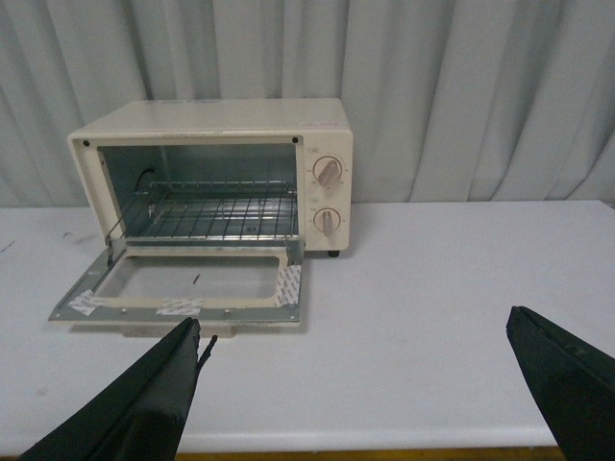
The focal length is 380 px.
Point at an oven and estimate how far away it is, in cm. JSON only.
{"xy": [212, 194], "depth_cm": 67.3}
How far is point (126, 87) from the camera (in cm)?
59.4
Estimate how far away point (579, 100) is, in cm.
61.3
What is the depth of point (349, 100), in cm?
62.0
